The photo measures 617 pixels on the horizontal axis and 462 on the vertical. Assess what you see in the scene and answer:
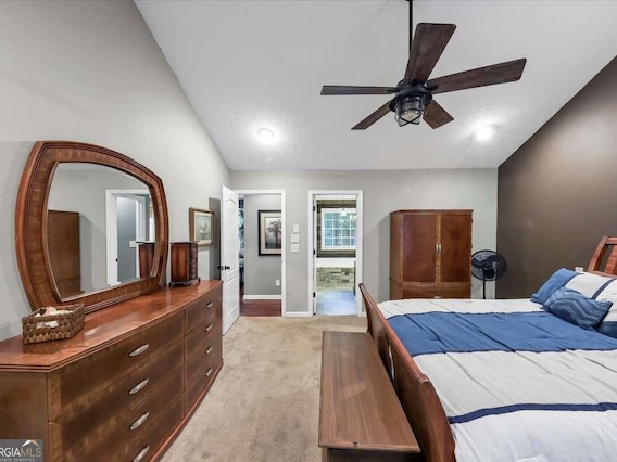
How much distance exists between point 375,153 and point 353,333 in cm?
276

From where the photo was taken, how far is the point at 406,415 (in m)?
1.29

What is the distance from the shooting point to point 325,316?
4447 mm

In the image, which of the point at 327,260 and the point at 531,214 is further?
the point at 327,260

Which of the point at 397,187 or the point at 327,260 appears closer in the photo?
the point at 397,187

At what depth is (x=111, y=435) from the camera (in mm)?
1410

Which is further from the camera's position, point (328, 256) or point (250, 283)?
point (328, 256)

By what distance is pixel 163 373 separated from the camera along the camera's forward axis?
70.6 inches

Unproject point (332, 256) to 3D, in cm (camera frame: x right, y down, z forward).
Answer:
(73, 73, 767)

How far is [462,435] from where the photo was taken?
927 mm

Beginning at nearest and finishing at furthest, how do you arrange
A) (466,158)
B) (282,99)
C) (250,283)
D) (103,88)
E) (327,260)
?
(103,88) < (282,99) < (466,158) < (250,283) < (327,260)

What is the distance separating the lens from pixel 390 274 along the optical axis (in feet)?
14.1

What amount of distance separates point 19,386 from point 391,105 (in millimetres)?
2465

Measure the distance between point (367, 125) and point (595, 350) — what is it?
2127 mm

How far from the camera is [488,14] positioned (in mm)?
2189

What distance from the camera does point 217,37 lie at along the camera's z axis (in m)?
2.49

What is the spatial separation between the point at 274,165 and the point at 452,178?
2.88 metres

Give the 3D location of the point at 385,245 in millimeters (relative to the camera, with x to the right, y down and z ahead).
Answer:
(1271, 242, 4356)

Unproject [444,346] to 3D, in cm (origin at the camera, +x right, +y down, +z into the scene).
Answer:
(78, 66, 150)

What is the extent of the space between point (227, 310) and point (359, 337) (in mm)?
2369

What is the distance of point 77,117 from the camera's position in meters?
1.82

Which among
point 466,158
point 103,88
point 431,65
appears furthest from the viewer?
point 466,158

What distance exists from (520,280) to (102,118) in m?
5.07
